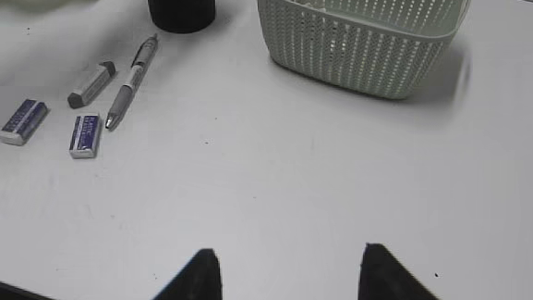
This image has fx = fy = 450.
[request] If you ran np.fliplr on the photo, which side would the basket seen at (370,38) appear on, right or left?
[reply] Left.
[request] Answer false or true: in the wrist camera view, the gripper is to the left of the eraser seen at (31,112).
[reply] False.
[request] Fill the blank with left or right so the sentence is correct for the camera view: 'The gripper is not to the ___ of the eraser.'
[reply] Left.
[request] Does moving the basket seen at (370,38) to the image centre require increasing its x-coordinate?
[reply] No.
